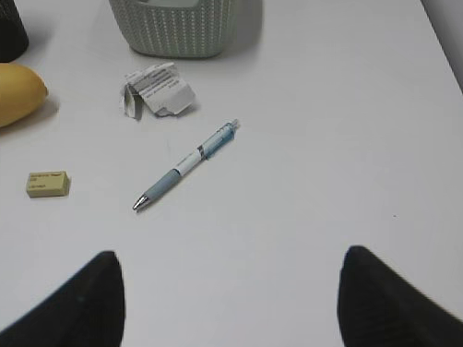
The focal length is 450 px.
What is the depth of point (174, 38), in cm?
50.1
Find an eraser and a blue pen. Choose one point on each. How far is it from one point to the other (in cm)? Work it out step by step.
Eraser: at (48, 184), depth ~ 40.3 cm
Blue pen: at (186, 164), depth ~ 42.4 cm
Gap across the image ~ 12.1 cm
Depth gap = 42.4 - 40.3 = 2.1 cm
Total distance = sqrt(gap across the image**2 + depth gap**2) = sqrt(12.1**2 + 2.1**2) = 12.3 cm
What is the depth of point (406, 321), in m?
0.083
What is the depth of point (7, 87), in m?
0.434
